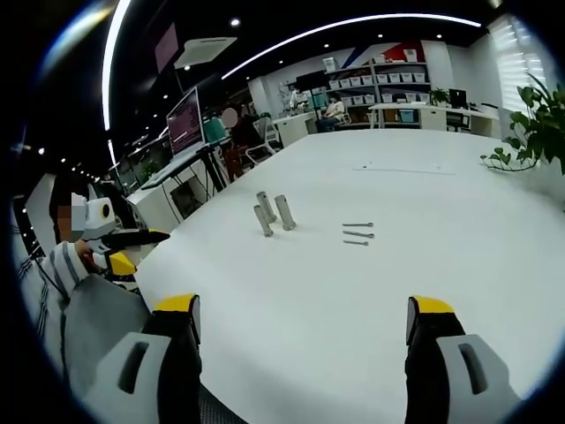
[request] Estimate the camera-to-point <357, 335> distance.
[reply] 160 mm
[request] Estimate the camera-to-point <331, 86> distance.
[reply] 4267 mm
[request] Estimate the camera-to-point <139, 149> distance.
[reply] 3808 mm
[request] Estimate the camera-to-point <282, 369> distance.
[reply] 147 mm
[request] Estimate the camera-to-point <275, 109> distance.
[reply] 5370 mm
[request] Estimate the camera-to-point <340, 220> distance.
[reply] 331 mm
